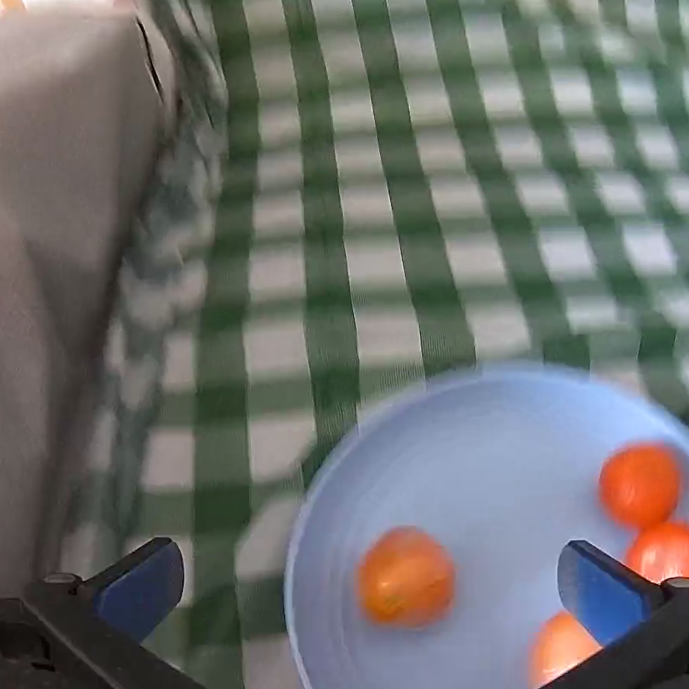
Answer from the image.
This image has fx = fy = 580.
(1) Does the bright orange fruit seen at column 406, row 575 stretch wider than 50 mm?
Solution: No.
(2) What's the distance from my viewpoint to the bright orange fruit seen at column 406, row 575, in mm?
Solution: I'd say 211 mm.
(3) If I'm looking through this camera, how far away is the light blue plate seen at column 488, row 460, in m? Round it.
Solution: 0.25 m from the camera.
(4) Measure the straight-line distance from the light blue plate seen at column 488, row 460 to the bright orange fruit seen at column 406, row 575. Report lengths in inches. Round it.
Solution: Around 3 in, point to point.
